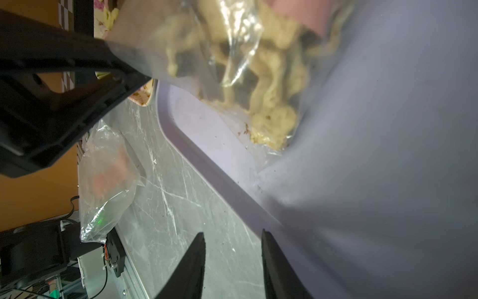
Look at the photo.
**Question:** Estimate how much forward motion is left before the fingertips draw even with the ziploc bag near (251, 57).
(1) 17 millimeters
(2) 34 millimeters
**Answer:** (1)

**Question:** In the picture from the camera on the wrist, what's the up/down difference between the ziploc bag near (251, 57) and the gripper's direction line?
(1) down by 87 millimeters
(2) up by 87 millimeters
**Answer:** (2)

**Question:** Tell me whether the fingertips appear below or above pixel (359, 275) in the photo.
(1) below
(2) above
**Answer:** (2)

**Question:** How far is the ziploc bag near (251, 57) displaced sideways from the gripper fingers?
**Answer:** right by 7 millimeters

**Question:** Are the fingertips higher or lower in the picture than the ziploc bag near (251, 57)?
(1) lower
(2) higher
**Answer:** (1)

